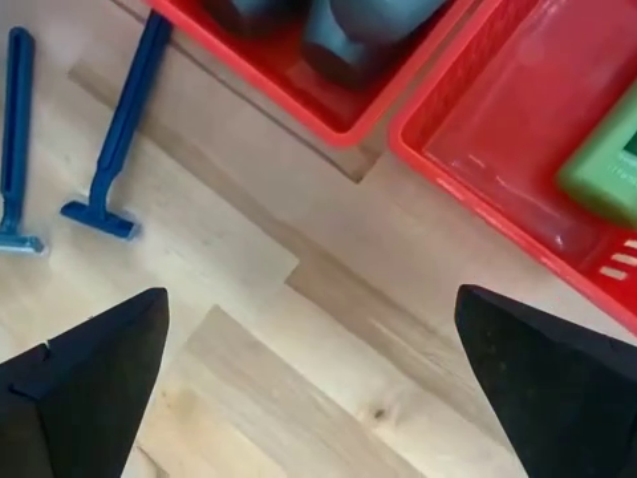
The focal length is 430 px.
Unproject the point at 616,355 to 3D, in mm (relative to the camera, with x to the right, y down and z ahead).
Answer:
(47, 19, 73)

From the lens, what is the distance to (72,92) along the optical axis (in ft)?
0.698

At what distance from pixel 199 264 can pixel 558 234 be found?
16.4 centimetres

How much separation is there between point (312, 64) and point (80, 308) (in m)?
0.170

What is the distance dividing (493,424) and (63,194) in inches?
9.42

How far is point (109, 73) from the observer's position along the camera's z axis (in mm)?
210

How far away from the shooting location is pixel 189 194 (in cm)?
21.0

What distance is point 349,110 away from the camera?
0.190 m

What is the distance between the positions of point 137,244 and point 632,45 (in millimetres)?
237

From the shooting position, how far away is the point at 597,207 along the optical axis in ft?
0.594

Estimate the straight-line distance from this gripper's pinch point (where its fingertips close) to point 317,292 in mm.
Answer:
98

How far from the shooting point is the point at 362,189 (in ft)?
0.664

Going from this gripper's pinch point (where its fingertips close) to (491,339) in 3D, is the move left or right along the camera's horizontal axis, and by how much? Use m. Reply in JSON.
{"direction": "right", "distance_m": 0.036}

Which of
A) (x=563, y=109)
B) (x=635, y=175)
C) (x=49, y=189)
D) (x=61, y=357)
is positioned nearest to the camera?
(x=61, y=357)

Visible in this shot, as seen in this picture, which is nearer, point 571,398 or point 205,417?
point 571,398

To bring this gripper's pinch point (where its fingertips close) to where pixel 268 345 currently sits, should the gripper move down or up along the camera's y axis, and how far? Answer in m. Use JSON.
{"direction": "down", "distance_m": 0.034}

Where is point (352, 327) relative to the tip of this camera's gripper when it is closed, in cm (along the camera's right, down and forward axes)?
(1.4, 2.3, 9.7)

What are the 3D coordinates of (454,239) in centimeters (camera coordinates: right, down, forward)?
(6.0, 0.0, 20.0)

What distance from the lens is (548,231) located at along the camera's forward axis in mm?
196

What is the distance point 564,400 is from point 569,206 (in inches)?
5.52

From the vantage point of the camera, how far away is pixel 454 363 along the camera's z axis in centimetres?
20.3

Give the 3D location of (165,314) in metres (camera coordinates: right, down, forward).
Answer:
(-0.038, 0.018, 0.104)

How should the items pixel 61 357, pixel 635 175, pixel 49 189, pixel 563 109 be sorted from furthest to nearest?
pixel 49 189 > pixel 563 109 > pixel 635 175 > pixel 61 357

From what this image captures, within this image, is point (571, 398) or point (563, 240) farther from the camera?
point (563, 240)

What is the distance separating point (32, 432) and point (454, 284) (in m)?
0.177

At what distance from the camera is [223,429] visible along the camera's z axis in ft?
0.709

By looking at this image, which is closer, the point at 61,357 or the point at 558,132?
the point at 61,357
